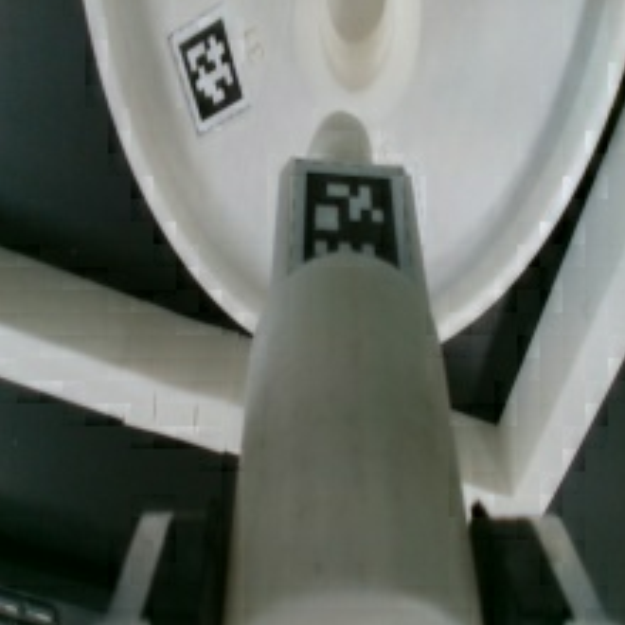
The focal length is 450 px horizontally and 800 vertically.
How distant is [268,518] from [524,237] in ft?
0.558

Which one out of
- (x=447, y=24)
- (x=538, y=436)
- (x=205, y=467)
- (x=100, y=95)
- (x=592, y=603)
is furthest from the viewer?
(x=205, y=467)

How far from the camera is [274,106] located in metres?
0.193

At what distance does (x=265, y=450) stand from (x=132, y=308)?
7.20 inches

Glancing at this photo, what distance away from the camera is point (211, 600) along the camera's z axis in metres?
0.074

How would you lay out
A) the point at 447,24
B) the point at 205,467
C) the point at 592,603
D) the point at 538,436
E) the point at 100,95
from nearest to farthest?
the point at 592,603 → the point at 447,24 → the point at 100,95 → the point at 538,436 → the point at 205,467

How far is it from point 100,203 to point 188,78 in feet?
0.205

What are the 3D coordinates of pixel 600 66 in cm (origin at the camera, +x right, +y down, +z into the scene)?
(11.4, -5.5, 17.7)

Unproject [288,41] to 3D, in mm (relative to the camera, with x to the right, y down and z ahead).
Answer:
(-10, -62, 183)

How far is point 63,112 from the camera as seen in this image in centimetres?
20.2

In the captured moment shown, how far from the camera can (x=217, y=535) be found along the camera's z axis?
79mm

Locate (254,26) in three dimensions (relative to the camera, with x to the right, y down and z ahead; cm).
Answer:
(-2.4, -6.5, 18.2)

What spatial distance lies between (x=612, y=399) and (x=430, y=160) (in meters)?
0.141

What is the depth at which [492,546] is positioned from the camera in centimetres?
7.6

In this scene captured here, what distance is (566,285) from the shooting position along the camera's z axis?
21.3cm

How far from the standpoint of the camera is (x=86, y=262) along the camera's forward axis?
23.2cm

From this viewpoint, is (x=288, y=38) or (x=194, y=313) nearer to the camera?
(x=288, y=38)

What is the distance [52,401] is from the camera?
26.9 cm

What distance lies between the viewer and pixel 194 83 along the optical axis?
0.629ft

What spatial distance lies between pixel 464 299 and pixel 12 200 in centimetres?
22.2

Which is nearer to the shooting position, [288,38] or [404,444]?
[404,444]

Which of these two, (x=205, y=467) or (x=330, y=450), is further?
(x=205, y=467)
